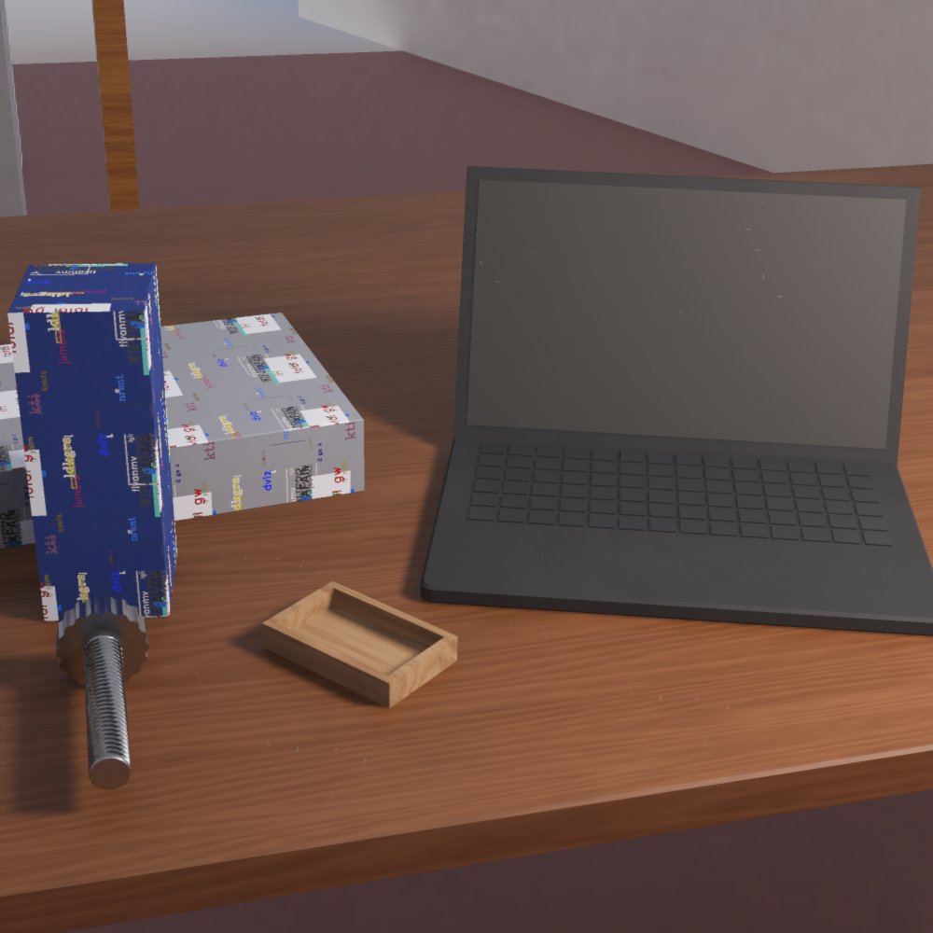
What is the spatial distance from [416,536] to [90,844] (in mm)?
329

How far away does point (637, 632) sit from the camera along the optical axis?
889 mm

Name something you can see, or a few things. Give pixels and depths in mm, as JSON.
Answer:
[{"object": "tray", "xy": [360, 643], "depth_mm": 867}, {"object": "box", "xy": [95, 434], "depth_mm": 836}]

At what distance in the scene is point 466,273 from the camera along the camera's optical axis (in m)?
1.07

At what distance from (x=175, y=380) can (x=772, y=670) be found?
454mm

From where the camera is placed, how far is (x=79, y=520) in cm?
85.8

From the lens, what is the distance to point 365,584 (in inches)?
36.58

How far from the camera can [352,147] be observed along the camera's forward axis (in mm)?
4320

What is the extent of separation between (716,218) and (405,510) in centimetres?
29.0

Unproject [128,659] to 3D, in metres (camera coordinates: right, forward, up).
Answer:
(-0.180, 0.824, -0.102)

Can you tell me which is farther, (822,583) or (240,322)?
(240,322)

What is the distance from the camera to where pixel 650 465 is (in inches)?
41.36

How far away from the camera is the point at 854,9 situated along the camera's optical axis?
383.2cm

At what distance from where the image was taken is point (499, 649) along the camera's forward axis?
869mm

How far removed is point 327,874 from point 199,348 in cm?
48.7

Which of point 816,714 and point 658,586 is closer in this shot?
point 816,714

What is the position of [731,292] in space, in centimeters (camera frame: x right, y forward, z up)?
(18.0, 105.9, 11.9)

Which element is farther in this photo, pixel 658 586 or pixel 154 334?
pixel 658 586
